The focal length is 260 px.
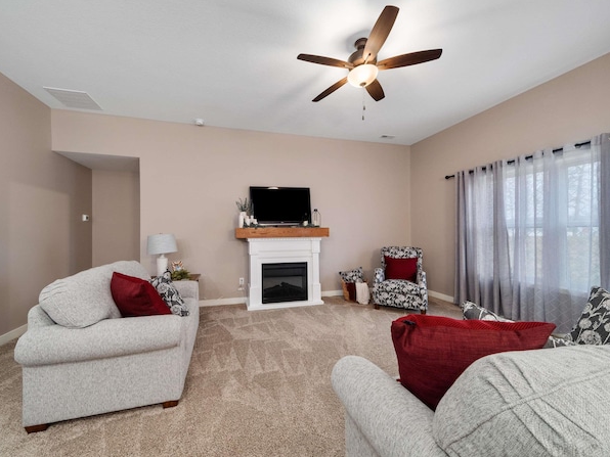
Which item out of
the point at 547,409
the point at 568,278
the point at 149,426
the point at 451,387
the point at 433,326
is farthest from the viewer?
the point at 568,278

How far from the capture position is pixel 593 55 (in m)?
2.45

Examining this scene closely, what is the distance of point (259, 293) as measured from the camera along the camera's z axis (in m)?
3.85

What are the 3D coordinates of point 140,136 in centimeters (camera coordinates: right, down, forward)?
(-236, -132, 362)

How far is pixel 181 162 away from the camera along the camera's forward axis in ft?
12.5

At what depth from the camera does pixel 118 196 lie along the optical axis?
14.8ft

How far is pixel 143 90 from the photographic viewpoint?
112 inches

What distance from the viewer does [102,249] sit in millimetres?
4410

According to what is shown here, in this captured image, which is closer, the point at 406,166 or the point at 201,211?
the point at 201,211

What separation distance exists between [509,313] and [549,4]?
303 cm

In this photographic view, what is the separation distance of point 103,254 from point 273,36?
14.7ft

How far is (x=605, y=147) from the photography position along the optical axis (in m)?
2.41

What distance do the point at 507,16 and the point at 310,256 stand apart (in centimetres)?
330

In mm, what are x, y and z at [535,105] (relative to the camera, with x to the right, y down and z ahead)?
(2580, -1382, 2974)

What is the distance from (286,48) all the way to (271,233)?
233 centimetres

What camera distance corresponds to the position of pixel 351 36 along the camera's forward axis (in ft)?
6.92

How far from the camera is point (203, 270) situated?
3.89 metres

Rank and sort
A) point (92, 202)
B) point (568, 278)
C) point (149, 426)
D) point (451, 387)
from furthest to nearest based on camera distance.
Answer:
point (92, 202)
point (568, 278)
point (149, 426)
point (451, 387)

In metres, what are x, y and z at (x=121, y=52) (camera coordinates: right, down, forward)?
(-1.64, -1.57, 2.23)

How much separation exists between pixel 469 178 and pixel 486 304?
67.3 inches

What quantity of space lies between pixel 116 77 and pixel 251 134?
187cm

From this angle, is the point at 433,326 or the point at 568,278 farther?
the point at 568,278

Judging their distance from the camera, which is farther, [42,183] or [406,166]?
[406,166]
